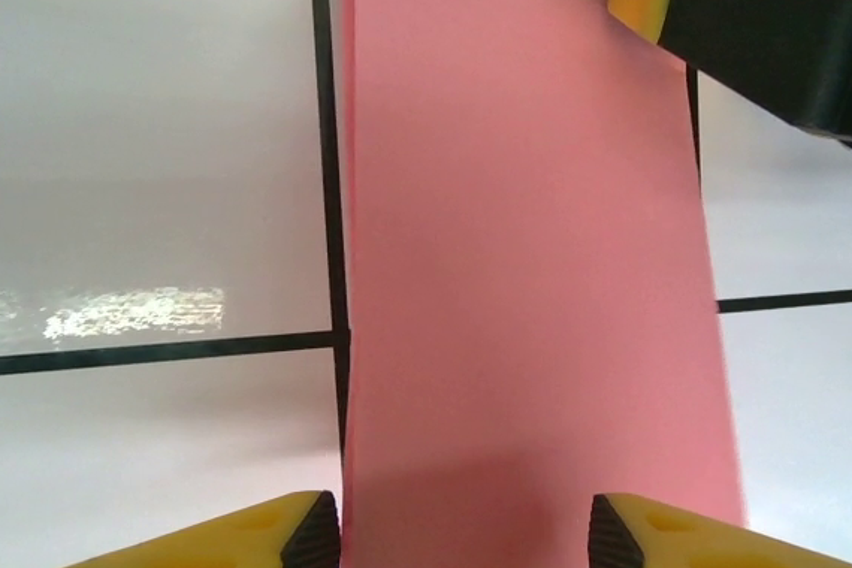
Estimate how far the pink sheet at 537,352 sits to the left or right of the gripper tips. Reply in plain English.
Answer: Laterally, the pink sheet at 537,352 lies away from the gripper tips by 1.8 centimeters to the right.
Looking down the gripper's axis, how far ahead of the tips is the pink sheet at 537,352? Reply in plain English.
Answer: Measured along the approach axis, the fingertips are short of the pink sheet at 537,352 by 5.4 centimeters.
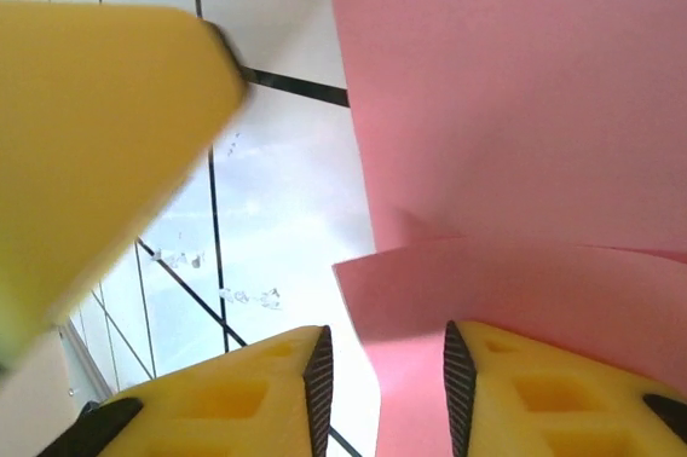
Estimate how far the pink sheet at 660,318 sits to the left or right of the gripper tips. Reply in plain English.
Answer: Laterally, the pink sheet at 660,318 lies away from the gripper tips by 3.8 centimeters to the right.
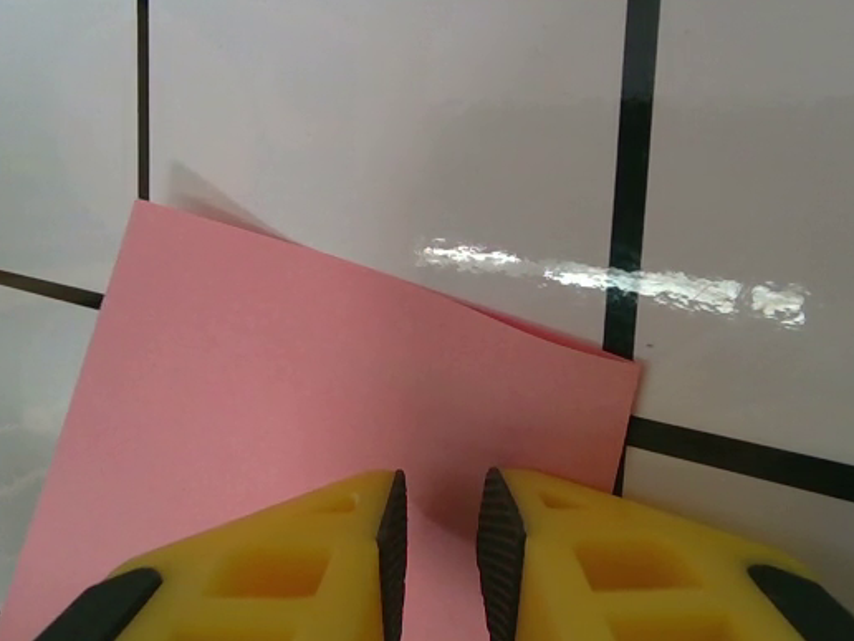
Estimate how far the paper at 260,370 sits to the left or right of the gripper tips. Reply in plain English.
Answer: Laterally, the paper at 260,370 lies away from the gripper tips by 3.3 centimeters to the left.
